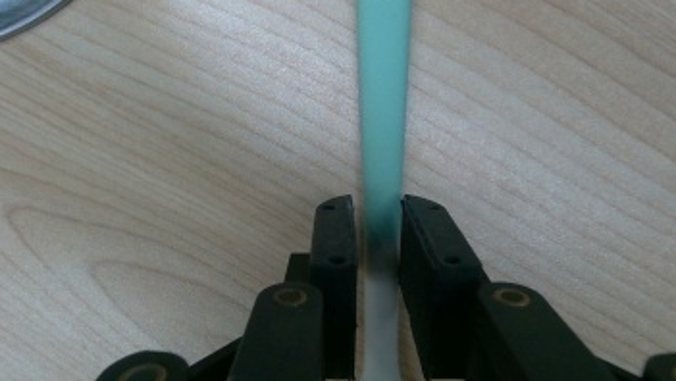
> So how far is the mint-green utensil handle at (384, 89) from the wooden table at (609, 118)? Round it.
7 cm
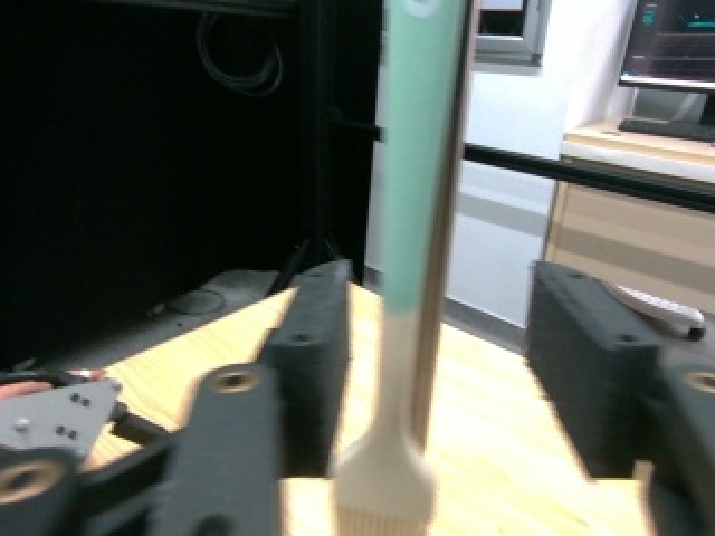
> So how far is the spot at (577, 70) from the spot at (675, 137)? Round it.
38 cm
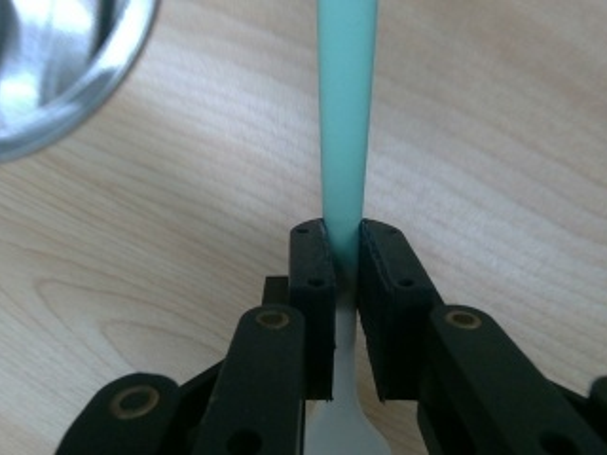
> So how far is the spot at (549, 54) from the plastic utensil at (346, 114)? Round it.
10 cm
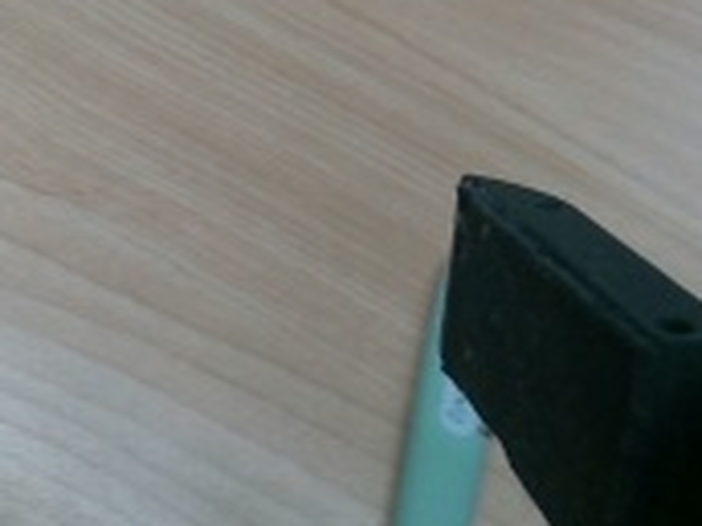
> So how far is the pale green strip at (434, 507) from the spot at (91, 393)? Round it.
7 cm
